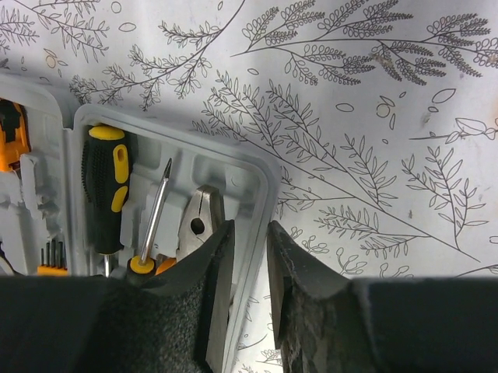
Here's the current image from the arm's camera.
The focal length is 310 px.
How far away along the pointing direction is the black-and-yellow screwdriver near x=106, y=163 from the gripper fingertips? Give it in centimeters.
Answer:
approx. 3.6 cm
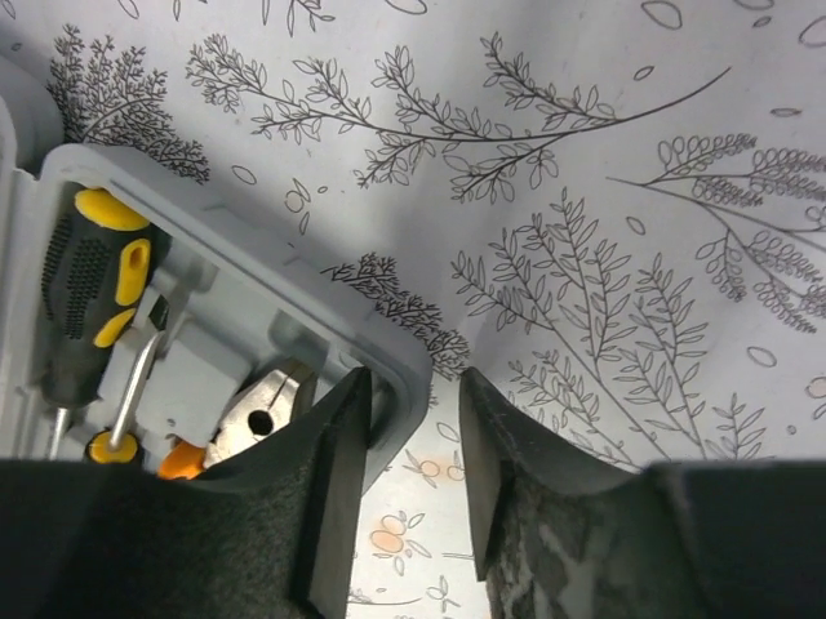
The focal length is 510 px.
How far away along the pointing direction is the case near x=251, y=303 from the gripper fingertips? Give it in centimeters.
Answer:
approx. 1.8 cm
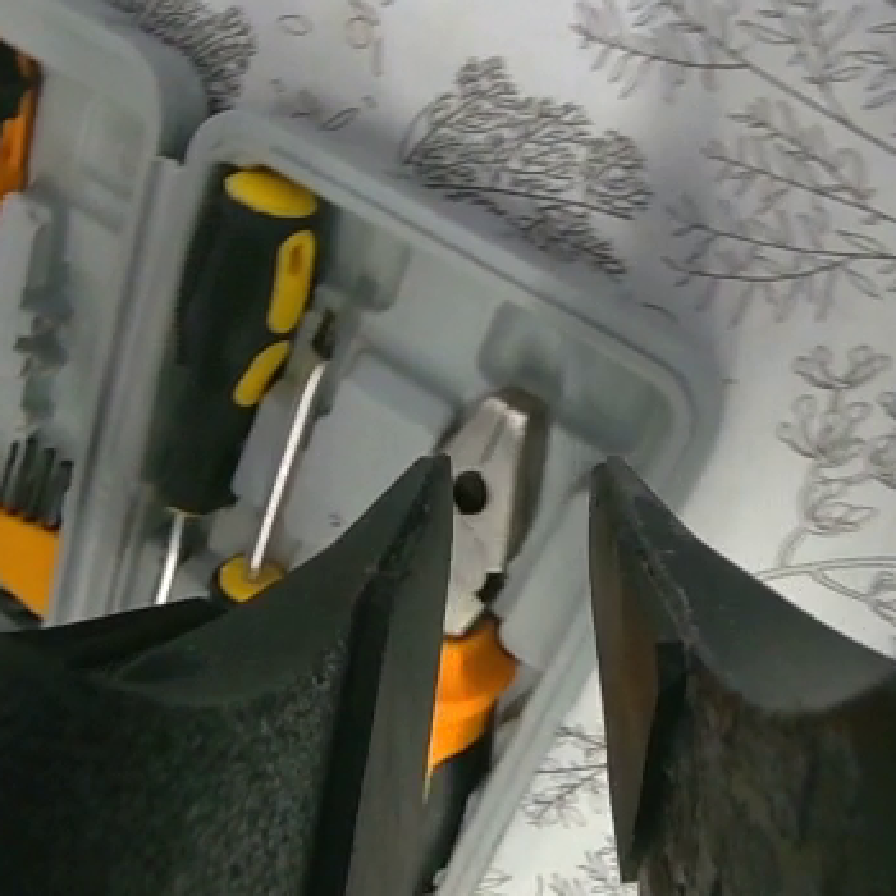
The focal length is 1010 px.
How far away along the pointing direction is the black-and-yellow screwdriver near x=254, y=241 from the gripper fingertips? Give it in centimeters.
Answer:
approx. 6.4 cm
